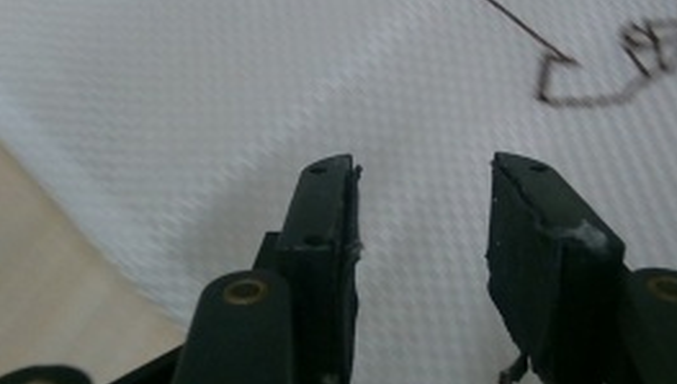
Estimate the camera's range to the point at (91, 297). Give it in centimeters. roughly 16.0 cm
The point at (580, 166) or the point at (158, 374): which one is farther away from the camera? the point at (580, 166)
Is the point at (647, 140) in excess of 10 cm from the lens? yes
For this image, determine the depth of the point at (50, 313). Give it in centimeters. roughly 15.9 cm
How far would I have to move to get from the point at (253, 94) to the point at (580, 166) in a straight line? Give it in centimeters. roughly 10.1 cm
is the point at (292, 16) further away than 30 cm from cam no
